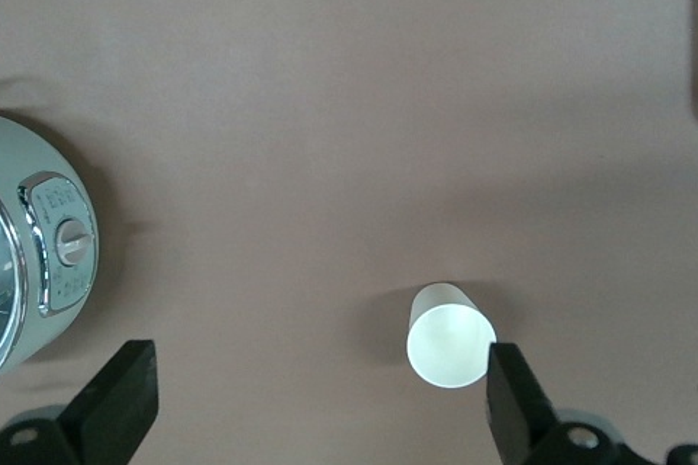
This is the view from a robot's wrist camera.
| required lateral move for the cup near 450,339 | Right. |
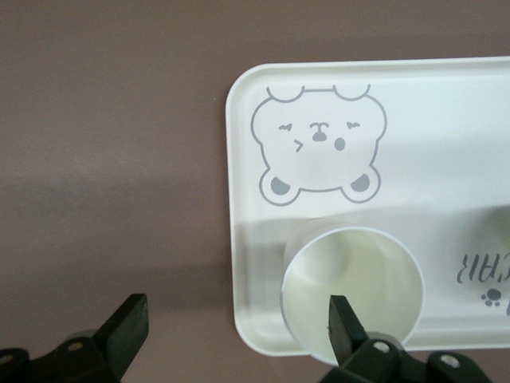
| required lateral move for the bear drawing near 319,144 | Right. |
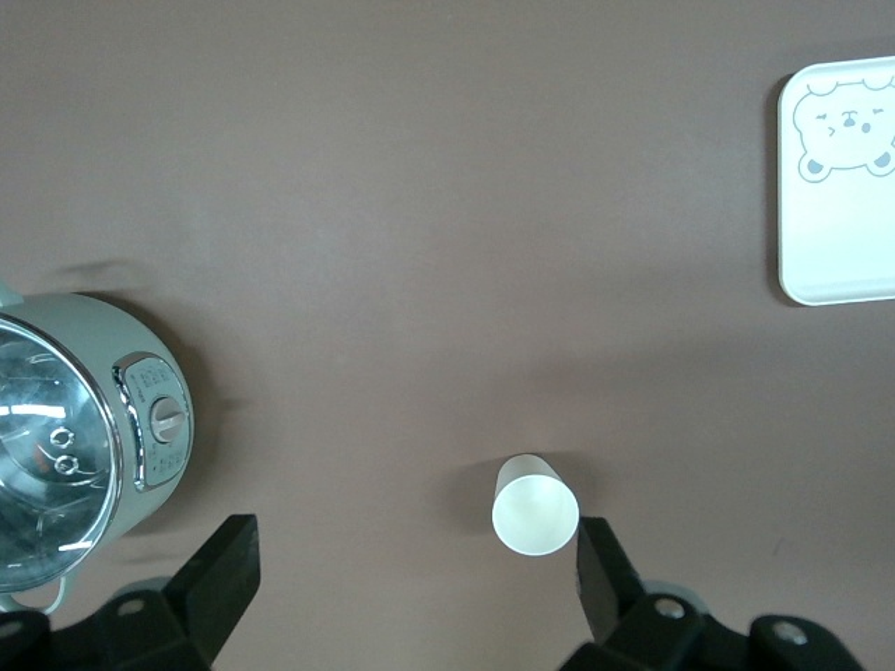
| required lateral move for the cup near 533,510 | Right. |
